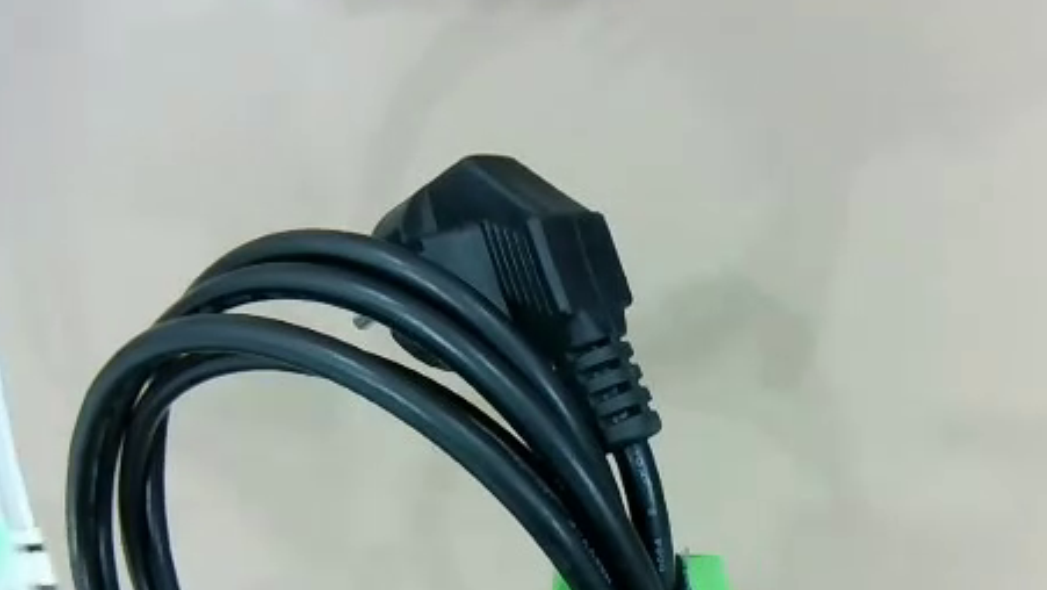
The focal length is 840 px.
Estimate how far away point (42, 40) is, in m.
0.262
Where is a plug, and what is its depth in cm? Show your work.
Position in the image: (493, 224)
Opposite edges: (517, 327), (607, 229)
Apparent span = √((607 − 517)² + (327 − 229)²) = 133 px
Actual span ≈ 2.1 cm
Depth = focal length × actual span ÷ apparent span = 840 × 2.1 ÷ 133 = 13.3 cm
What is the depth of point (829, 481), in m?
0.296
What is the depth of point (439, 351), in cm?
12.3
